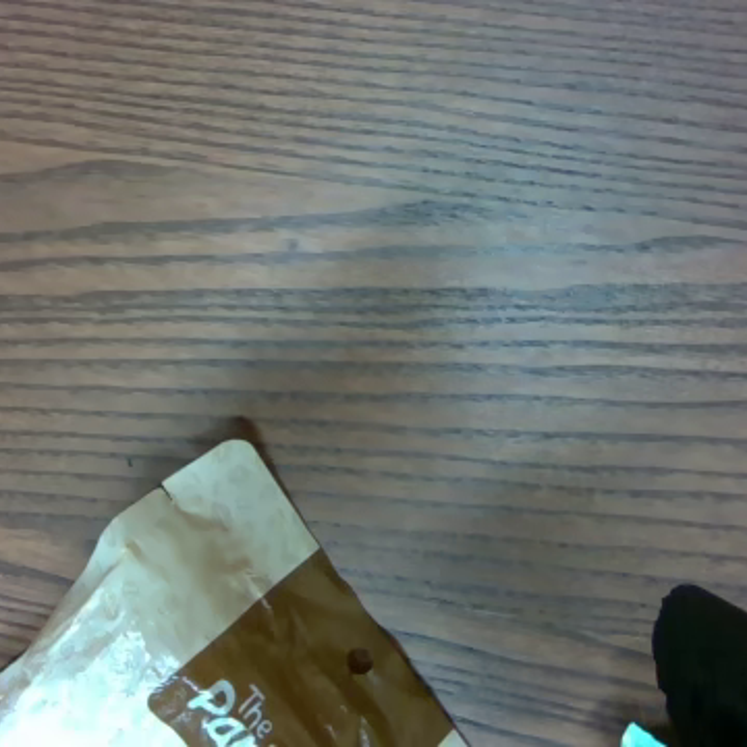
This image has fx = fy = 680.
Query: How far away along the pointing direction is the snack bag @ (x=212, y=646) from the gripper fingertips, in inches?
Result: About 2.5 in along the axis.
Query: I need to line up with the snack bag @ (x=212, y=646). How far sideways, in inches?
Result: 1.3 in left, roughly.
